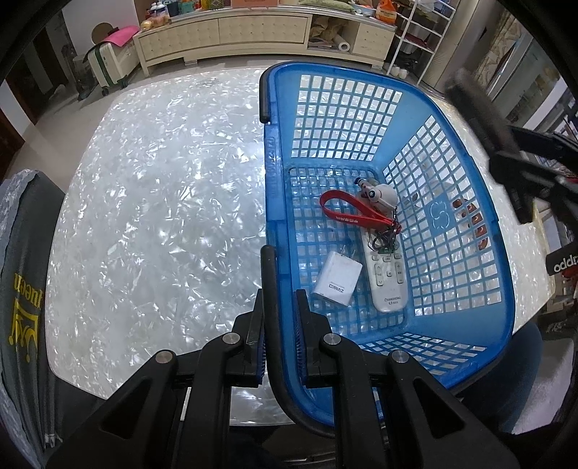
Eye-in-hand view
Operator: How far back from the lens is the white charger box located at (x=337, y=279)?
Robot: 205 mm
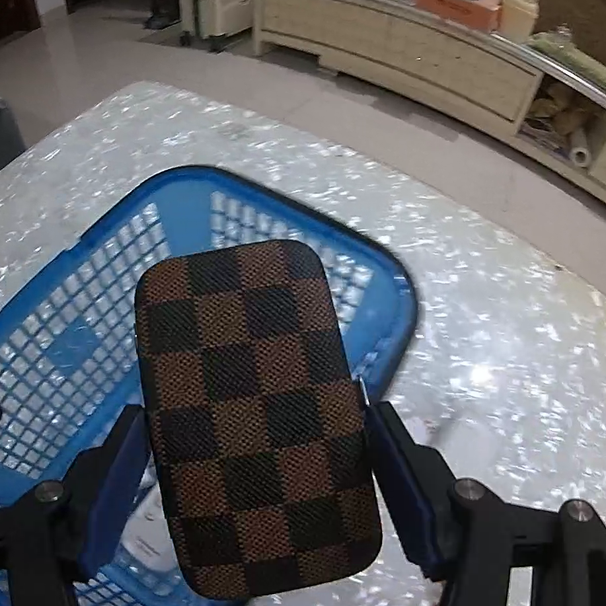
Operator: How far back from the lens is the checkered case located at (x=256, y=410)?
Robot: 111 mm
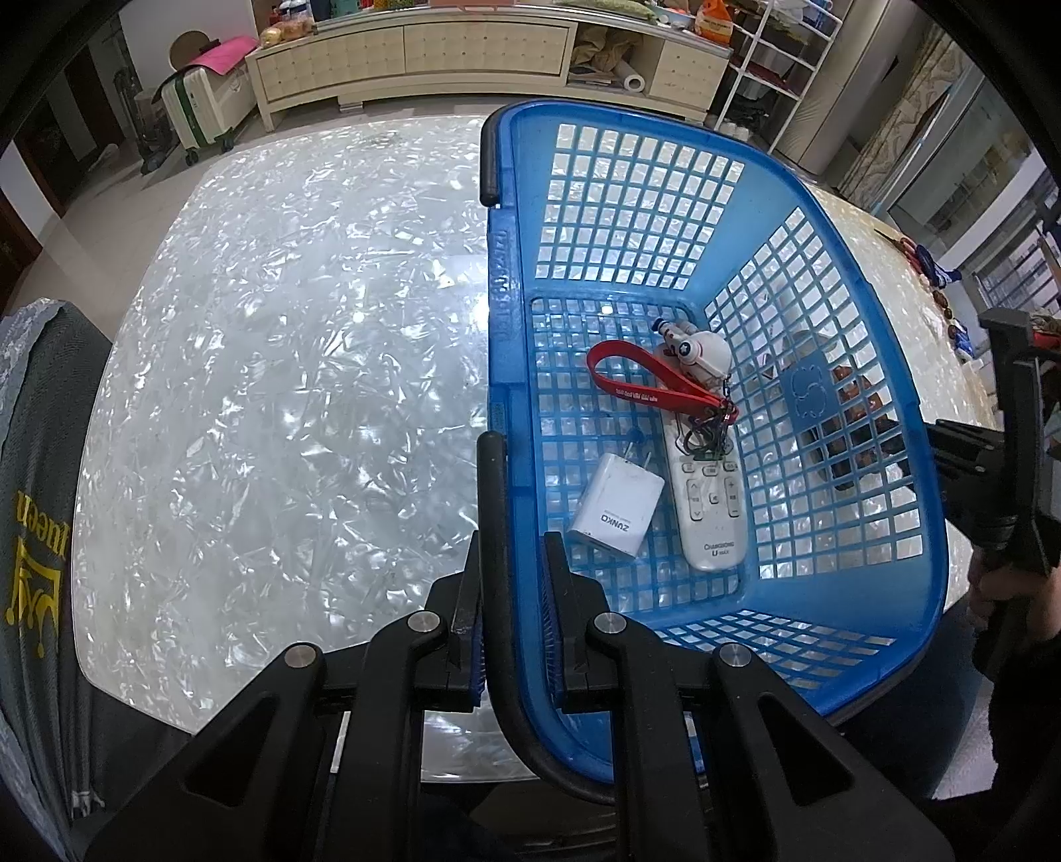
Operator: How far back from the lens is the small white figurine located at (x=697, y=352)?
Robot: 208 mm
